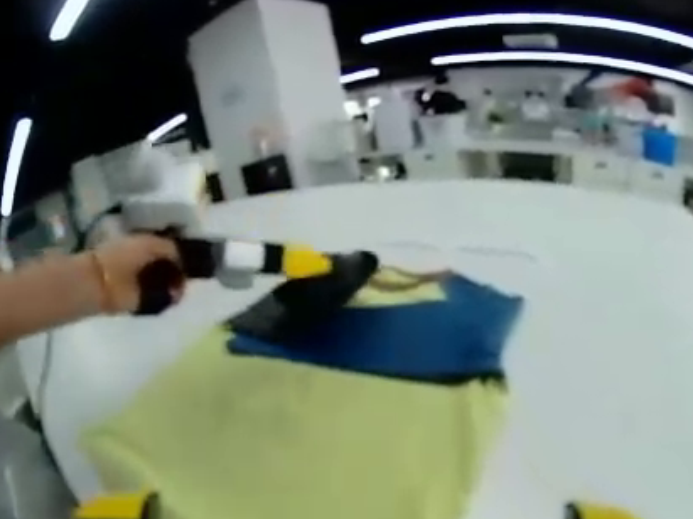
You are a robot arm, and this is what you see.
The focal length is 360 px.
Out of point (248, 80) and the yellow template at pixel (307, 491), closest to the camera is the yellow template at pixel (307, 491).
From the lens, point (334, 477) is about 20 cm away.
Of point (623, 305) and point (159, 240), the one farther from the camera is point (623, 305).
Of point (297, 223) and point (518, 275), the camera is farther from point (297, 223).
